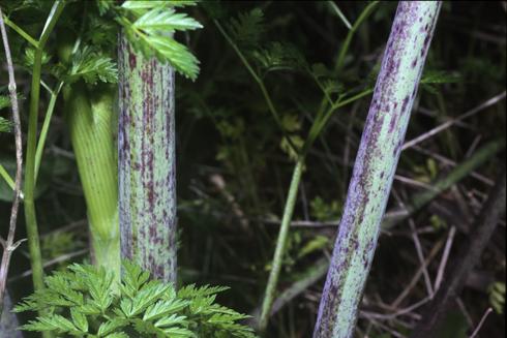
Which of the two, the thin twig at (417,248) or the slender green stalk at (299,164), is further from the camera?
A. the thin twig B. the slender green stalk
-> A. the thin twig
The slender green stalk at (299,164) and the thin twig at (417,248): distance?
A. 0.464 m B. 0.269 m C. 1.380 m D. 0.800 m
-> B. 0.269 m
